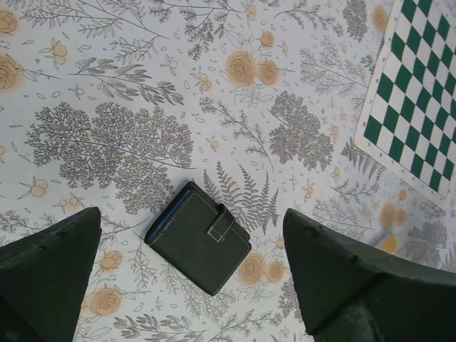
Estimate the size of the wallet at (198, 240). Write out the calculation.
Actual span ≈ 7.9 cm
Endpoints: (176, 268), (226, 208)
Span in pixels = √((226 − 176)² + (268 − 208)²) = 78 px
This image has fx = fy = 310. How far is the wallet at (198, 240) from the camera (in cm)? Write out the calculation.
Distance = focal length × actual span / span in pixels = 310 × 7.9 / 78 = 31.4 cm
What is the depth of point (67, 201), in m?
0.27
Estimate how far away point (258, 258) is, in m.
0.38
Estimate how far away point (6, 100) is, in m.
0.24
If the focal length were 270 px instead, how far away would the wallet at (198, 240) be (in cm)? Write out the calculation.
Distance = focal length × actual span / span in pixels = 270 × 7.9 / 78 = 27.3 cm
